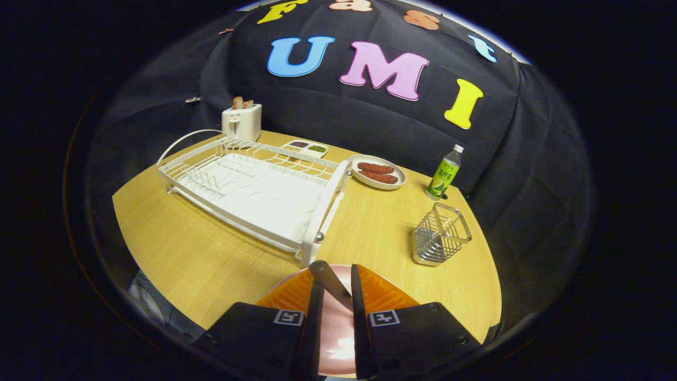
1. distance from camera to the table at (x=200, y=254)? Measure in mm.
188 mm
2. At which pixel can you see a white toaster, and how far away, in mm?
(x=241, y=120), 436 mm
3. Find the real distance, not the image one, between the spot at (x=392, y=223) and the green bottle at (x=444, y=173). Measure in mm.
268 mm
4. Say the depth of the spot at (x=263, y=245). Measure in mm.
244 mm
